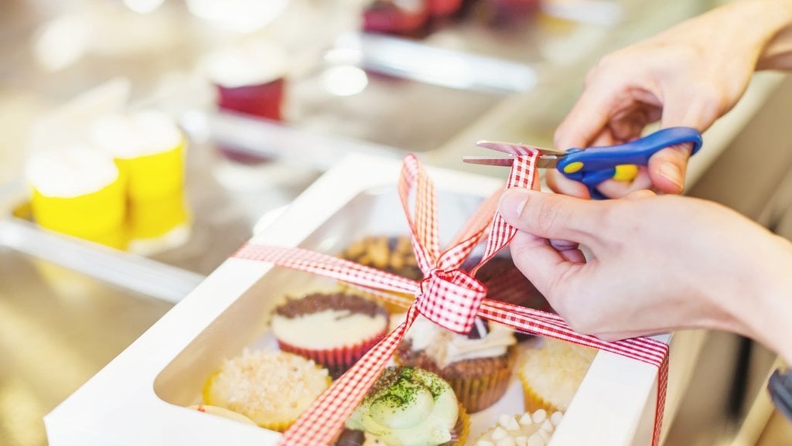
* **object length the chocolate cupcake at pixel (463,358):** 6.4 cm.
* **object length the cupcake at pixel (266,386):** 6.7 cm.
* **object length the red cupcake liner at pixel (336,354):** 5.8 cm.
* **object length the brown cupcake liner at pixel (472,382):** 6.5 cm.
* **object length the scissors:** 14.4 cm.
